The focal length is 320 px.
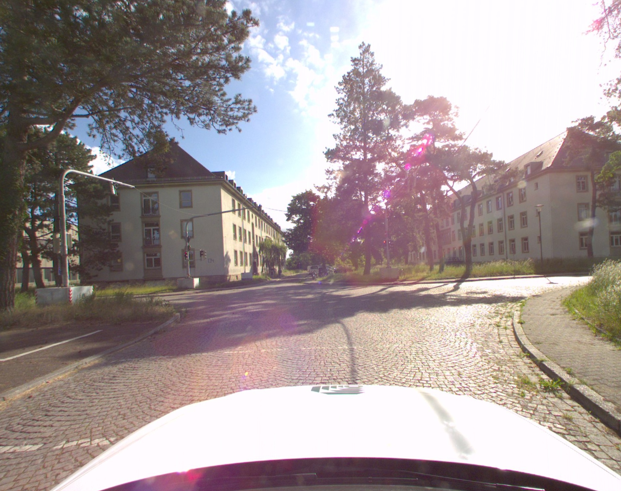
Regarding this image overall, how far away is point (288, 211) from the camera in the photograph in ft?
152

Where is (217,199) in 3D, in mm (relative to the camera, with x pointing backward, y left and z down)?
(-38839, 10890, -5194)

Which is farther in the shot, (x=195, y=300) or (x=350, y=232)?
(x=350, y=232)

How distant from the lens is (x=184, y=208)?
3892 centimetres

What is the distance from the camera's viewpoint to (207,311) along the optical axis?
40.9ft

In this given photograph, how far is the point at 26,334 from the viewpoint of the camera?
28.5 ft

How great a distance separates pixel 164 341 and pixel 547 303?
11.0 metres

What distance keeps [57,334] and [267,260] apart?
4880cm

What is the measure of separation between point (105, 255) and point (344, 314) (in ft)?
105

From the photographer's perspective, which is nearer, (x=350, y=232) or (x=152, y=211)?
(x=350, y=232)

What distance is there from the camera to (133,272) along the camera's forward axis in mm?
38607

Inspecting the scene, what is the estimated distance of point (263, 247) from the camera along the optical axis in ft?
186

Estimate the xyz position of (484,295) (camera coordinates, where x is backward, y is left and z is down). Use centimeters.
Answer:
(-1296, -739, 211)

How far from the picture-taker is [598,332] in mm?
5355

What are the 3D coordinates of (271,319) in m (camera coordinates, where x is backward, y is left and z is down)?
(-9.44, 1.13, 2.17)

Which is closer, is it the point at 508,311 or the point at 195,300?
the point at 508,311

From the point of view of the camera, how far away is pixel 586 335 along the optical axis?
532 centimetres

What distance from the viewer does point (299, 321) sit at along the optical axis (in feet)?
28.9

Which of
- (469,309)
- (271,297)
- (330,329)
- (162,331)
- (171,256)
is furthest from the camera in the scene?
(171,256)

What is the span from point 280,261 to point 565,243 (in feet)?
141

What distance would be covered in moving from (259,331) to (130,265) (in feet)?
120

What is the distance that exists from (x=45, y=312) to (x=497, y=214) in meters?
55.0

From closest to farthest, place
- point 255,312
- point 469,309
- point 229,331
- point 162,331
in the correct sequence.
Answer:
point 229,331 < point 162,331 < point 469,309 < point 255,312
